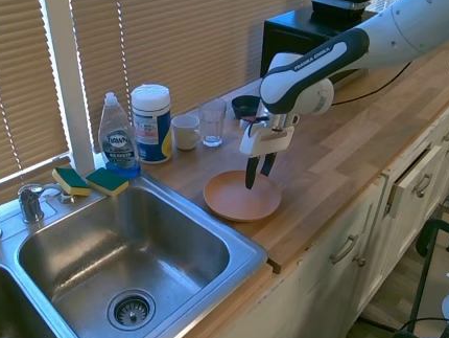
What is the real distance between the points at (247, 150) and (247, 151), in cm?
0.2
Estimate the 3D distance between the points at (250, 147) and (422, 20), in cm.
43.6
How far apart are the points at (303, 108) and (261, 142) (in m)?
0.150
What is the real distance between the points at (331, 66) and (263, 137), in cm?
27.6
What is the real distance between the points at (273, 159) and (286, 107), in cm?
26.5
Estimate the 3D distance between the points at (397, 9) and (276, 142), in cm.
43.7
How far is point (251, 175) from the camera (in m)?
1.054
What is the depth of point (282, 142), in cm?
109.9
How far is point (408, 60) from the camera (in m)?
0.766
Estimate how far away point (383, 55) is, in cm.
75.7
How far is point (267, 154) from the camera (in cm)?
111.0
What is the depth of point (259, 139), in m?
0.998
